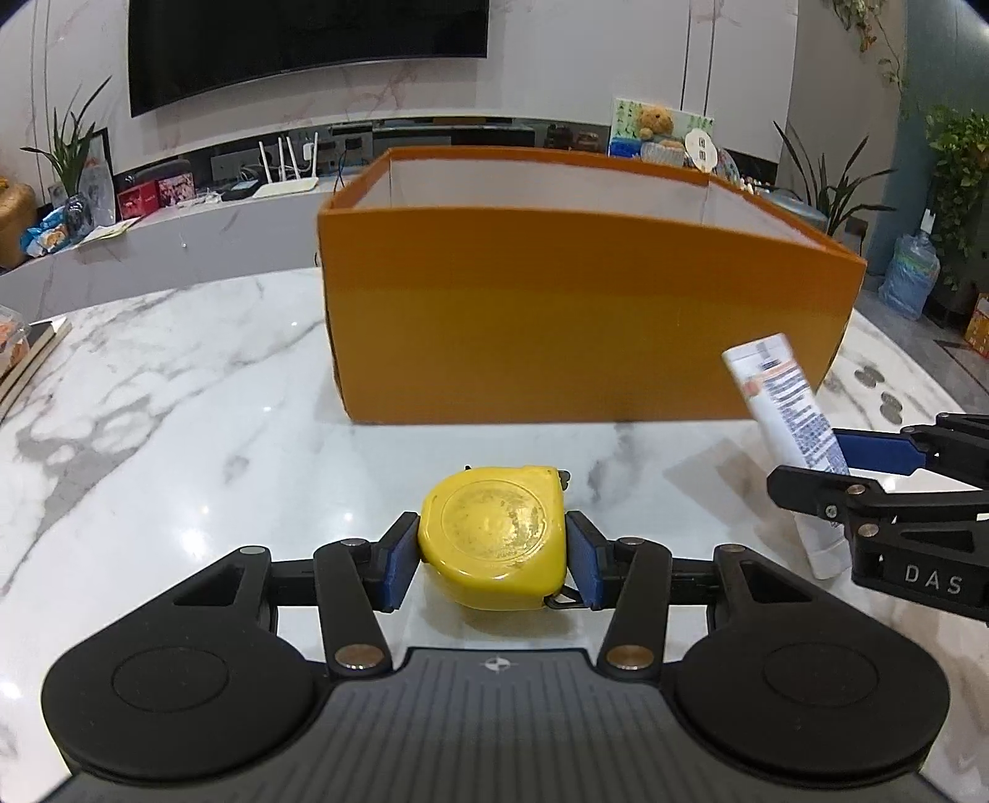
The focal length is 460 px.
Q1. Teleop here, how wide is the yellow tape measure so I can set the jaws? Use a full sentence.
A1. The estimated width of the yellow tape measure is 4 centimetres.

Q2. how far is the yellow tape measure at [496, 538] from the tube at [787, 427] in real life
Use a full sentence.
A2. The yellow tape measure lies at a distance from the tube of about 13 centimetres.

